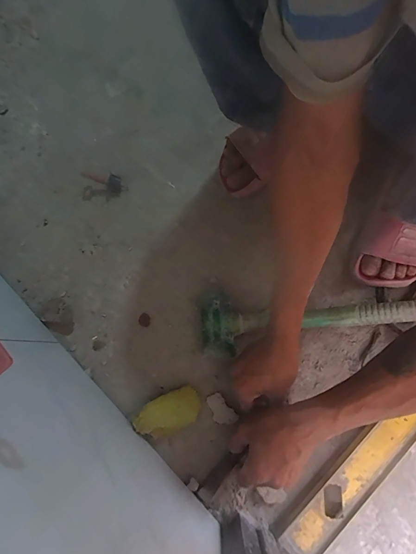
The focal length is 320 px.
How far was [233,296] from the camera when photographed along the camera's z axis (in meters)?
0.489

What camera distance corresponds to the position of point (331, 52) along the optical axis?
216mm

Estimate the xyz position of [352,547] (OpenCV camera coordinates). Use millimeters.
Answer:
(193, 360, 425)

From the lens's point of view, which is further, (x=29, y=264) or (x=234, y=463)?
(x=29, y=264)

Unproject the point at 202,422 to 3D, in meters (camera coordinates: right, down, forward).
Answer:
(-0.008, 0.210, 0.460)

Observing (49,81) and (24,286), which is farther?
(49,81)

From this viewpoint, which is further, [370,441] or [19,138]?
[19,138]

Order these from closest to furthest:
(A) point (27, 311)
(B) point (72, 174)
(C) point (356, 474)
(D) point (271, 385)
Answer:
1. (D) point (271, 385)
2. (C) point (356, 474)
3. (A) point (27, 311)
4. (B) point (72, 174)

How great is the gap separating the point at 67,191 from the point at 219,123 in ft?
0.952

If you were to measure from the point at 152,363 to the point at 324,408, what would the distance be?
0.814 ft

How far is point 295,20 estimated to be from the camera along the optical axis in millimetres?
208

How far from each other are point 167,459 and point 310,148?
1.430 feet

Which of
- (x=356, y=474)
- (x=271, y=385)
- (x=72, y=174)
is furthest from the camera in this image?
(x=72, y=174)

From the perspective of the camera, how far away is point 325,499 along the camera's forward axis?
42.8cm

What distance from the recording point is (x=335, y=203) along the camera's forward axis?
0.312 metres

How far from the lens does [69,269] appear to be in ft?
1.704

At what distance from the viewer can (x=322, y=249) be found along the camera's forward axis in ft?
1.106

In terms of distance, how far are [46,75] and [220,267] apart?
50.2 centimetres

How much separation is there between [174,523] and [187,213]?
42.1cm

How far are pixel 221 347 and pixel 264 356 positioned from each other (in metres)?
0.071

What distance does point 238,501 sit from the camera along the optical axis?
1.425 feet

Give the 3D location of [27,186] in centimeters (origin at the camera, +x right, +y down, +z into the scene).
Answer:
(-31.3, -15.7, 55.2)

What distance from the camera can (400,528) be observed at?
0.432 m
